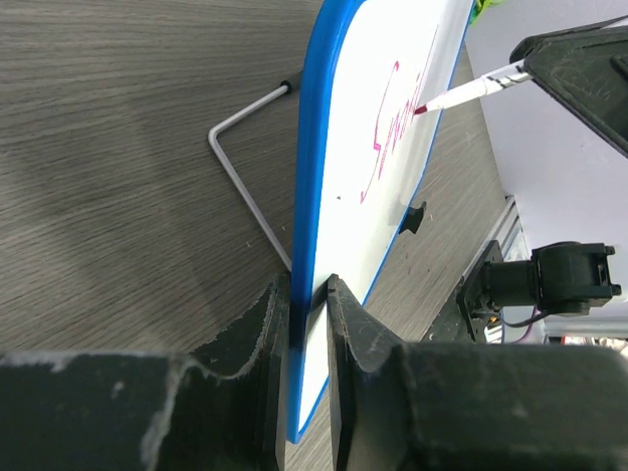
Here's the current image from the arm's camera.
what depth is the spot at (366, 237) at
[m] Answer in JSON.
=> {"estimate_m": 0.197}
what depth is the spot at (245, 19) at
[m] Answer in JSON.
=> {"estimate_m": 0.276}
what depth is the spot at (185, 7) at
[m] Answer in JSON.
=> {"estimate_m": 0.238}
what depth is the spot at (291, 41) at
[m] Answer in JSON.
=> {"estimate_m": 0.312}
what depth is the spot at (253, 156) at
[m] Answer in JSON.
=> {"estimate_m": 0.261}
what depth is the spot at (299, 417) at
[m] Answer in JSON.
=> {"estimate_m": 0.180}
